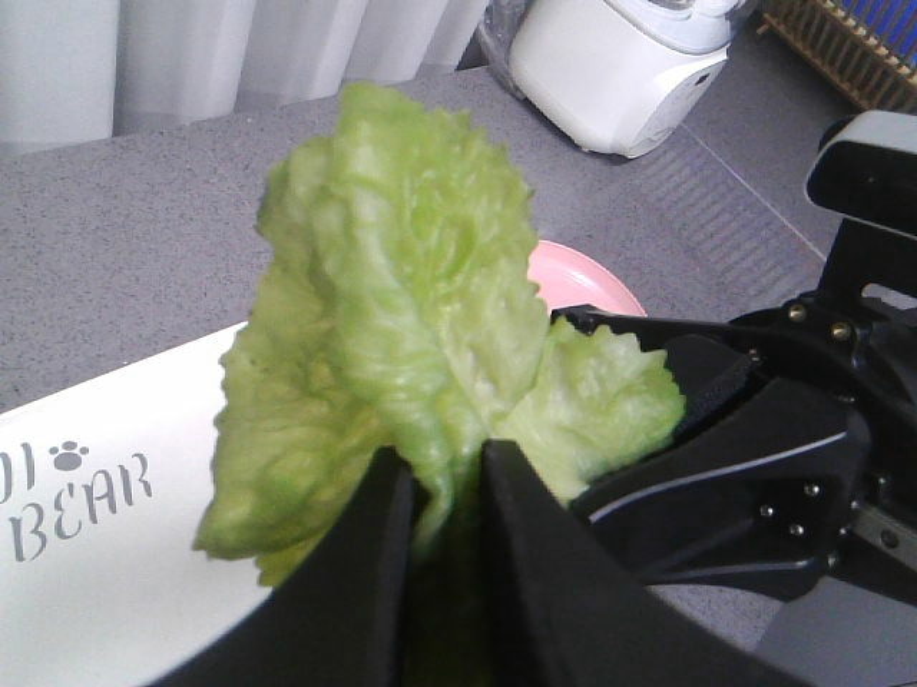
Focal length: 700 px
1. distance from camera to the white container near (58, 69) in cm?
approx. 51.7 centimeters
